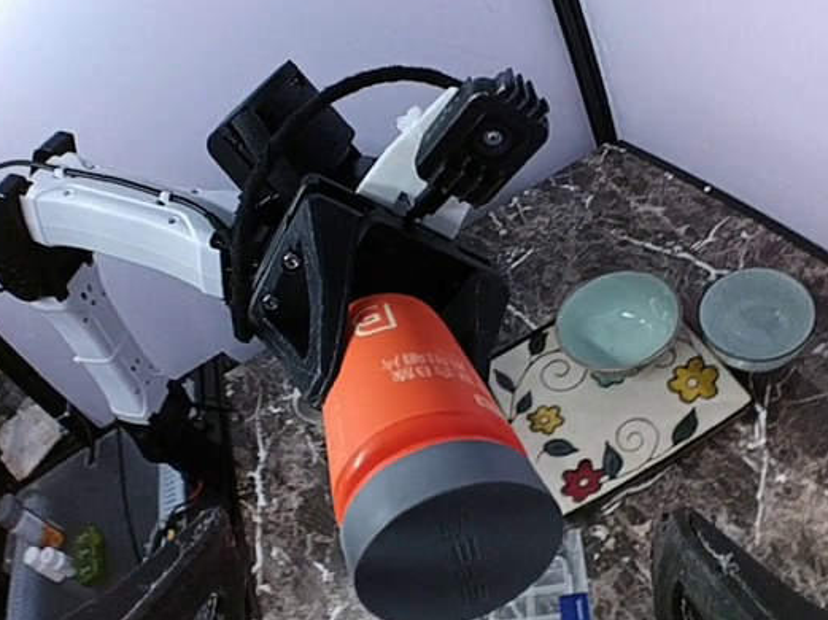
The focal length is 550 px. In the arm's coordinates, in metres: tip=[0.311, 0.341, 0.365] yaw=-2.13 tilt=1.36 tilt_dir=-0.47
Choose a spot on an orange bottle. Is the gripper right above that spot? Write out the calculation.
Orange bottle: at (448, 517)
Spot straight below the gripper: (499, 590)
Offset right in the image ≈ -0.004 m
Offset up in the image ≈ 0.010 m
Image right, in the arm's axes = (cos(yaw), sin(yaw)) = (cos(-2.13), sin(-2.13)) = (-0.531, -0.848)
Image up, in the arm's axes = (-sin(yaw), cos(yaw)) = (0.848, -0.531)
Move = offset right · image right + offset up · image up = -0.004 · (-0.531, -0.848) + 0.010 · (0.848, -0.531) = (0.011, -0.002) m
Goal = tip + move = (0.311, 0.341) + (0.011, -0.002) = (0.322, 0.339) m
Distance to move = √(0.011² + (-0.002)²) = 0.011 m
Lined up (within 0.02 m)? 0.011 < 0.02, so yes
